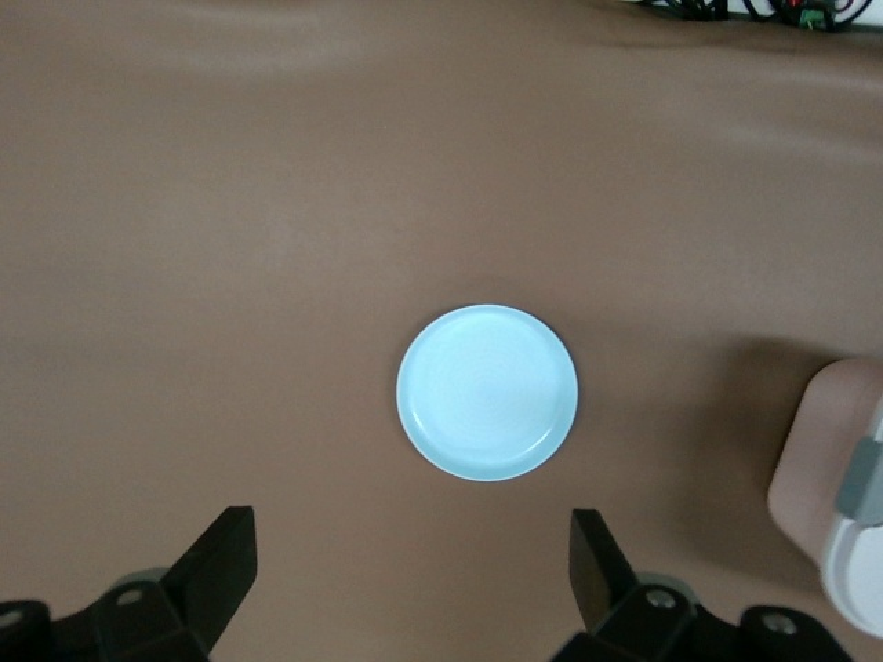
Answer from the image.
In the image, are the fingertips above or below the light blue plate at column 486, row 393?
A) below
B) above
A)
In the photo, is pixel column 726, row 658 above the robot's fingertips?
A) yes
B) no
B)
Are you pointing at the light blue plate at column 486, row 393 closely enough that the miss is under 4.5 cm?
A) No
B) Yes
A)
